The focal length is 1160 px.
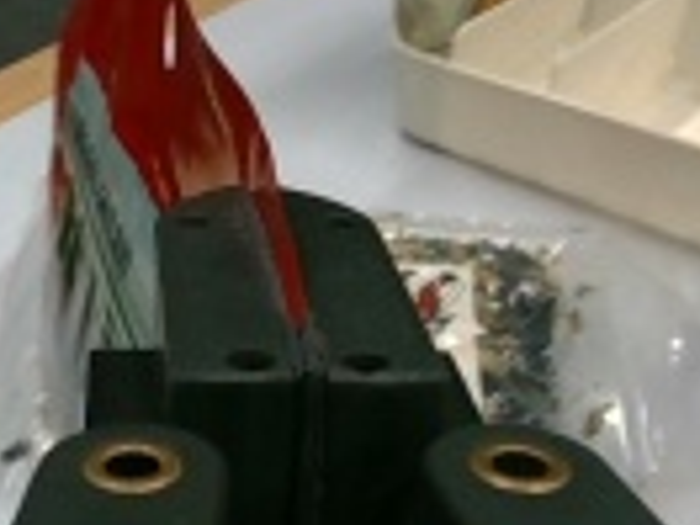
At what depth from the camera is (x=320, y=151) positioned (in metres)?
0.561

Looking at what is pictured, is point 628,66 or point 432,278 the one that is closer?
point 432,278

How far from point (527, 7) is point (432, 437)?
50.7 cm

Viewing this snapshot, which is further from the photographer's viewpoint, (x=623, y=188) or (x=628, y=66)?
(x=628, y=66)

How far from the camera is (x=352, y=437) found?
3.41 inches

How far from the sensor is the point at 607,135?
49.7 centimetres

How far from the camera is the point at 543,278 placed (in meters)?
0.465

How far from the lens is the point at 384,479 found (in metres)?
0.088

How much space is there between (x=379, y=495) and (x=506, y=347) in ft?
1.122

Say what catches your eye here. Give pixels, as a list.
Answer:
- red packet (129,103)

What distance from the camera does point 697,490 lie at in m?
0.395

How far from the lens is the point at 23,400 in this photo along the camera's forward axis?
38.6 centimetres

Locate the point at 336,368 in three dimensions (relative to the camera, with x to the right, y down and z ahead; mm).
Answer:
(-1, 8, 88)

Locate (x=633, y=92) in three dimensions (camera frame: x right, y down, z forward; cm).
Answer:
(13.2, -8.0, 58.2)

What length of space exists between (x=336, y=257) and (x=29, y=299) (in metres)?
0.345

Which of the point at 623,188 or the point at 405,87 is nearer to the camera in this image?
the point at 623,188

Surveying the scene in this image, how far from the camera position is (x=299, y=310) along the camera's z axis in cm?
9.7
